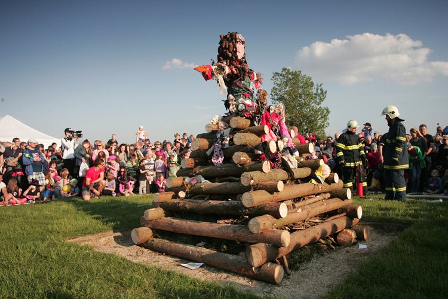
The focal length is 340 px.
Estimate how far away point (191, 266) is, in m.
5.330
